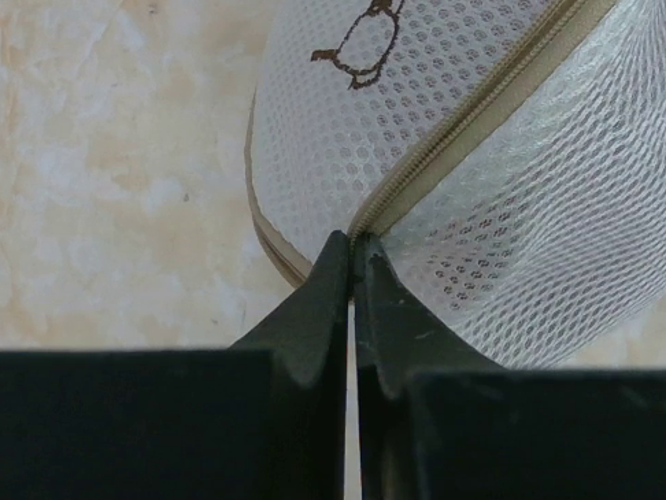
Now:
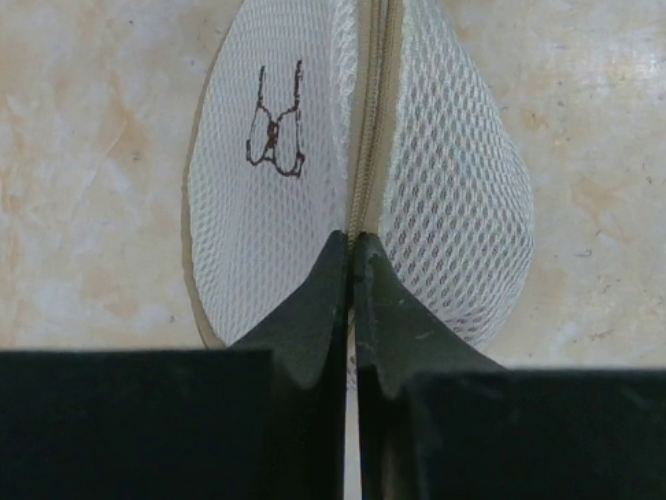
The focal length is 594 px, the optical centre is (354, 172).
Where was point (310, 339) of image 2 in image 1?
on the gripper
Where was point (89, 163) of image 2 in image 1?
[99, 14]
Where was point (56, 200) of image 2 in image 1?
[61, 55]
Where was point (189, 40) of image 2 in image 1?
out of view
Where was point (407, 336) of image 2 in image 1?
on the gripper
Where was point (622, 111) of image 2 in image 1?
out of view
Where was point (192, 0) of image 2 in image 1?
out of view
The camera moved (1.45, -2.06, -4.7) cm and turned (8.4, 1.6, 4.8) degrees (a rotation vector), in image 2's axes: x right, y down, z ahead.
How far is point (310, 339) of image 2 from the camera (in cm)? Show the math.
Same point in image 1: it moves with the camera, so can't triangulate
Depth by eye ≈ 8.3 cm
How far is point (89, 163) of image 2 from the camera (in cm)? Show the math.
Same point in image 1: (99, 14)
Lens distortion: small
Without the rotation = (99, 14) rotated by (-8.4, -1.6, -4.8) degrees = (77, 125)
Parallax in y = 125 − 163 = -38 px
Pixels from centre = 125 − 172 = -47 px
Depth = (focal length × move down − pixels from centre × move ahead) ÷ parallax = (594 × (-2.06) − (-47) × (-4.7)) ÷ (-38) = (-1223.64 − 220.9) ÷ (-38) = -1444.54 ÷ (-38) = 38.0 cm
